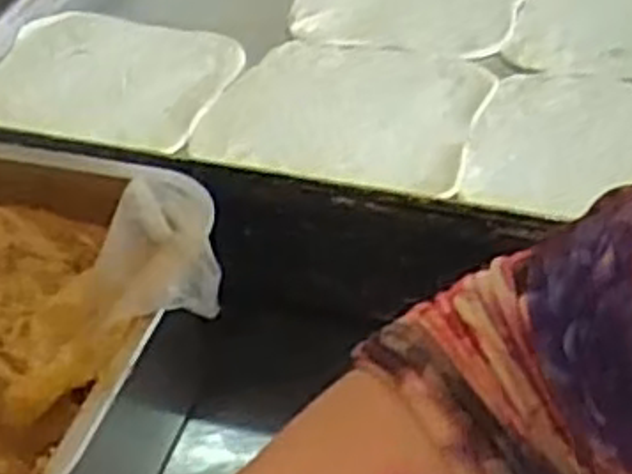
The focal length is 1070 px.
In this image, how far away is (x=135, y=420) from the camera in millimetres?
705

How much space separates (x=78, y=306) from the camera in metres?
0.604

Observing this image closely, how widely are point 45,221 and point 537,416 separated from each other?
419 mm

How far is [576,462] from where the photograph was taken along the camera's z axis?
0.370 meters

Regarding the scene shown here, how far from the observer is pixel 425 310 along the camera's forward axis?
1.299 feet

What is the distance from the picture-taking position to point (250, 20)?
0.997 m

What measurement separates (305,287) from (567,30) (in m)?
0.309

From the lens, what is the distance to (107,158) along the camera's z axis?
696 mm

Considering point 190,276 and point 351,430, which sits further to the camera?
point 190,276

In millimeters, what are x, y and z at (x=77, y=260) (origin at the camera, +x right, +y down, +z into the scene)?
(-152, 15, 677)

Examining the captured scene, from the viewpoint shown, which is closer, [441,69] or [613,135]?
[613,135]

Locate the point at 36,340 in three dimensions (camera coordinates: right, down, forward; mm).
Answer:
(-156, 57, 595)

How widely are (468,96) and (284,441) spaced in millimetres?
474

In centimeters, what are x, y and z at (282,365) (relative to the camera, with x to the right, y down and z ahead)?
(-2.6, 9.7, 81.4)

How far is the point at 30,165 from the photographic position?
27.23 inches

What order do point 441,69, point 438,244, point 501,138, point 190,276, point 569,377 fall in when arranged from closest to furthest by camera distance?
1. point 569,377
2. point 190,276
3. point 438,244
4. point 501,138
5. point 441,69

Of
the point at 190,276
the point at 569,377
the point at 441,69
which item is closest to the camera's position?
the point at 569,377

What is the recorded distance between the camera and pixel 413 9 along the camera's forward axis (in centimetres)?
92.0

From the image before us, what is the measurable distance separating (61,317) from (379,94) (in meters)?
0.322

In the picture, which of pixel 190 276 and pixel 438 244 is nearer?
pixel 190 276

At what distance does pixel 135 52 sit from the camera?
0.894 meters

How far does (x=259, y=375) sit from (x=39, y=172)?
0.235 metres

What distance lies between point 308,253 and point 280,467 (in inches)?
14.37
